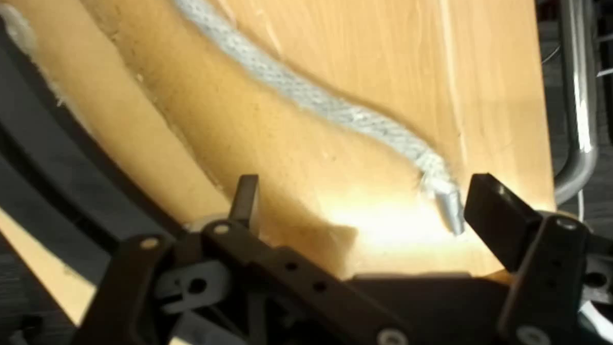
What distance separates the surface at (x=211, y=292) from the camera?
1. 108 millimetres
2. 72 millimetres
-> 1
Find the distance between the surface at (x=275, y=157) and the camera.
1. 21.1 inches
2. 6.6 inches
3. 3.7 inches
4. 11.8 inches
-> 4
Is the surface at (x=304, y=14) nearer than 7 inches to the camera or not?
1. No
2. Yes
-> 1
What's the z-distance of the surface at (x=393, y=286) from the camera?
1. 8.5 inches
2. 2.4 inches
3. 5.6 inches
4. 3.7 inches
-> 4
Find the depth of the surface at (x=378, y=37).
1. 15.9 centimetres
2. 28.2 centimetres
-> 2
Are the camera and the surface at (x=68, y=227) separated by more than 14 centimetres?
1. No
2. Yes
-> 2
